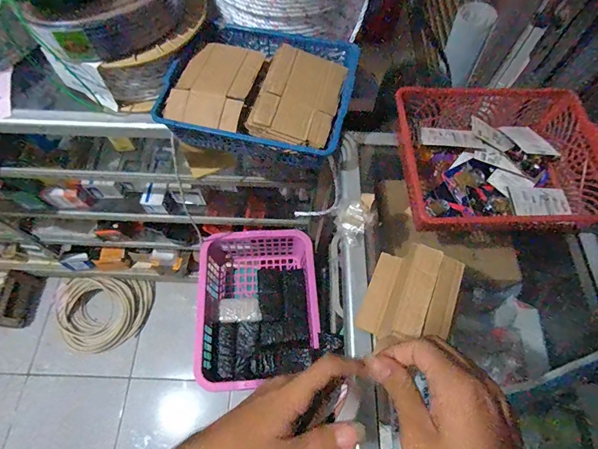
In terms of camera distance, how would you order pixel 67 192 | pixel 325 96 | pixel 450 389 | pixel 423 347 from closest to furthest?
pixel 450 389 → pixel 423 347 → pixel 325 96 → pixel 67 192

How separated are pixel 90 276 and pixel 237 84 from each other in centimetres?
118.8

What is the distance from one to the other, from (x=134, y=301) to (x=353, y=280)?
4.045 ft

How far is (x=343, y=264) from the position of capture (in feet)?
1.639

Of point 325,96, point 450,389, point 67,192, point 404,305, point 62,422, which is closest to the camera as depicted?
point 450,389

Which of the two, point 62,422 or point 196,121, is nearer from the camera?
point 196,121

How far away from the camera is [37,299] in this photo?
1.363 meters

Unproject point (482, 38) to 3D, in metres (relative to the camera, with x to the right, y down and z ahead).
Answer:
(0.422, -0.427, 0.799)

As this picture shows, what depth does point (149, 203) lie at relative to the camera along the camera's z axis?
98.2 cm

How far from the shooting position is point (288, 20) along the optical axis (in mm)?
580

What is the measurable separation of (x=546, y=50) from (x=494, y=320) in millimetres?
694

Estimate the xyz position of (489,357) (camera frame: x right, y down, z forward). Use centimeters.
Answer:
(34.1, 23.7, 62.1)

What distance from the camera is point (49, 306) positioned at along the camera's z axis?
4.551 feet

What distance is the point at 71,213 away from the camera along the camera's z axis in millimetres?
1014

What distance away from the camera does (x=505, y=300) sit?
626 millimetres

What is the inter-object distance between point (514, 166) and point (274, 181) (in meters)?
0.500

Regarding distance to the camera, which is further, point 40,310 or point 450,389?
point 40,310

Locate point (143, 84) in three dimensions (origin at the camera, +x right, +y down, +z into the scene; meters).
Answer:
(-0.268, -0.241, 0.600)

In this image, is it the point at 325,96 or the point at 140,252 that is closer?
the point at 325,96

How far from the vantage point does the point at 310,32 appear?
602mm

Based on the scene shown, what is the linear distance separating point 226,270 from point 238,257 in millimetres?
54

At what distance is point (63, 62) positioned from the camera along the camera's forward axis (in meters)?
0.546

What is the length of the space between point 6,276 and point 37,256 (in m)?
0.124
